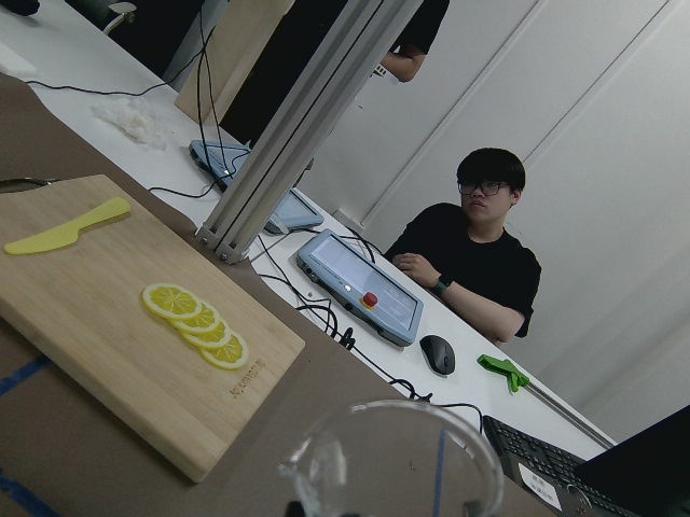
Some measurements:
Operator: Which sits closer to the camera, the spot at <391, 215> or the spot at <53, 73>, in this frame?
Robot: spot at <53, 73>
Operator: What is the depth value of the spot at <607, 117>? [m]
Robot: 2.20
Operator: Hey, which is nearer the camera, the spot at <283, 245> or the spot at <598, 371>?
Robot: spot at <283, 245>
Operator: Which is closest to the camera between the spot at <500, 353> and the spot at <297, 410>?
Robot: spot at <297, 410>
Operator: Length of the straight line joining the spot at <297, 410> and the spot at <53, 73>? [m]
Robot: 0.89
Operator: I need the actual distance from the spot at <500, 353> to the spot at <607, 117>, not the on-screen one. [m]
Robot: 1.44
